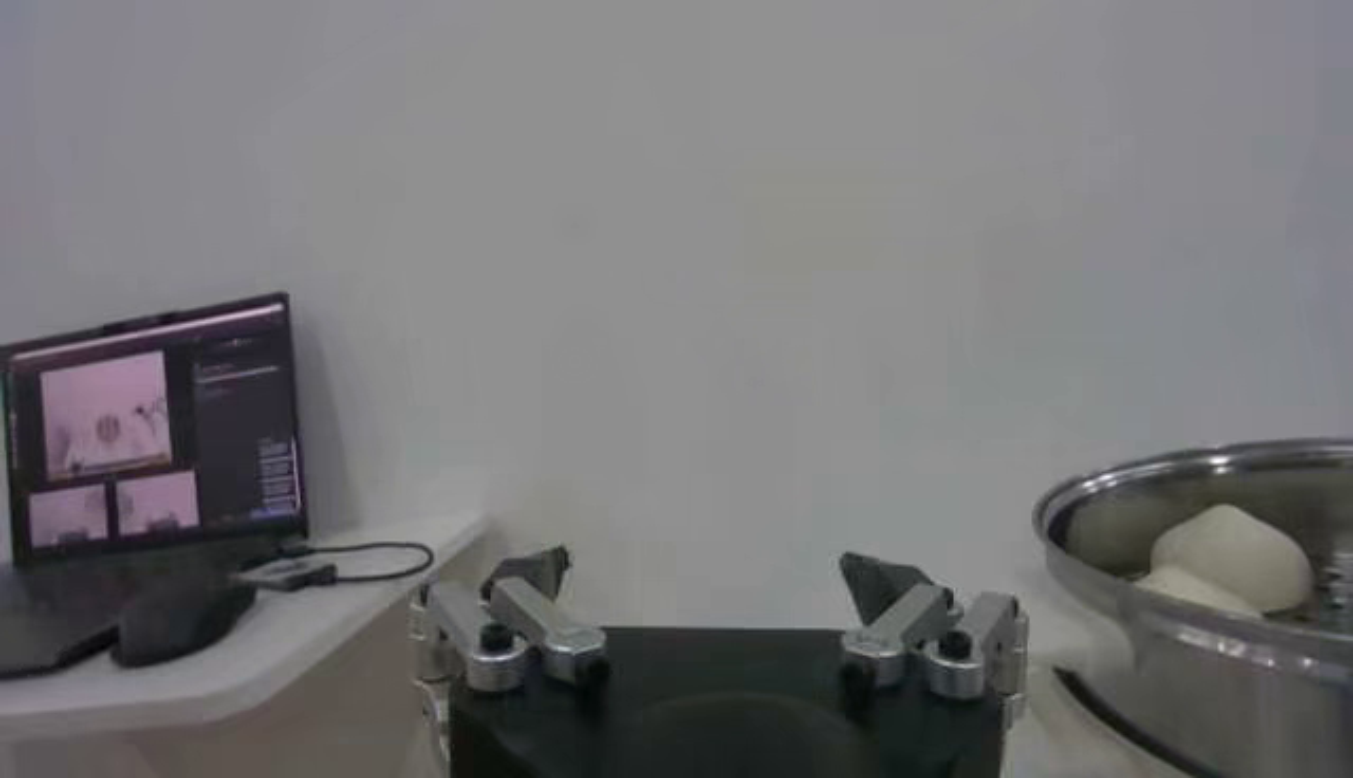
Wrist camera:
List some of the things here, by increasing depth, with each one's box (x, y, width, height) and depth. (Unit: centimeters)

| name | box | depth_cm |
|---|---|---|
| stainless steel pot | [1034, 440, 319, 338] | 25.5 |
| white steamed bun | [1152, 505, 161, 108] | 39.4 |
| black computer mouse | [110, 581, 146, 87] | 44.9 |
| black laptop | [0, 294, 307, 383] | 73.8 |

